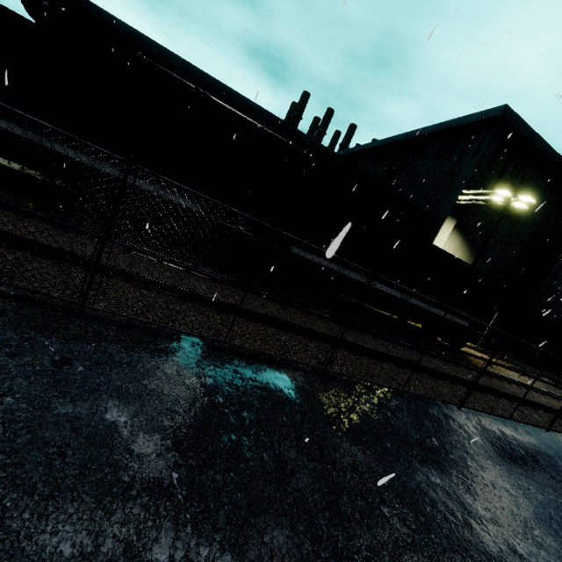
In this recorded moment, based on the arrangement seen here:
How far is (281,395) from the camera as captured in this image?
4.17 meters

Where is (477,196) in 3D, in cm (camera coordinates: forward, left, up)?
(2145, -1498, 647)

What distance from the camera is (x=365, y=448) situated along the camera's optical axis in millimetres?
4113

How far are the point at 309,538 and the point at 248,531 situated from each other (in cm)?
70

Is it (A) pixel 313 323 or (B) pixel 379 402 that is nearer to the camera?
(B) pixel 379 402

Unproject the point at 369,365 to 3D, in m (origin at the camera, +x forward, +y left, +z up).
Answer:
(6.69, -2.10, -2.02)

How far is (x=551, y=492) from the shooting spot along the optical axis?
18.5ft

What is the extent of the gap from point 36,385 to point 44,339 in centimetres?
78

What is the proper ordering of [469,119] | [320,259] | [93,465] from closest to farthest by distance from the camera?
[93,465]
[320,259]
[469,119]

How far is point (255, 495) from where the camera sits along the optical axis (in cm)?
267

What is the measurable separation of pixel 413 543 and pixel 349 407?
208 centimetres

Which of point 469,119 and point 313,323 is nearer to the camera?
point 313,323

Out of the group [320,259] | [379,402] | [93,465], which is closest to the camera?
[93,465]

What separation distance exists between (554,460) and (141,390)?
9.28m

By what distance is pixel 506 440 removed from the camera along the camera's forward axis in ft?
22.0

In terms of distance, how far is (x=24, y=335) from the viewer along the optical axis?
10.2 feet

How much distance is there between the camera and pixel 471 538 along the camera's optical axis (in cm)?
356

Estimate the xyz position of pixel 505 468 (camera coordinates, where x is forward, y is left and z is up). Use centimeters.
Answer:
(577, -461, -385)

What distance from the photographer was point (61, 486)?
2.04 meters

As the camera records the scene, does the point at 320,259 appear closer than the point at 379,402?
No

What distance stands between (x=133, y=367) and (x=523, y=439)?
359 inches

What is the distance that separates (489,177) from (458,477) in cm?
2367

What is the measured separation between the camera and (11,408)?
2299mm
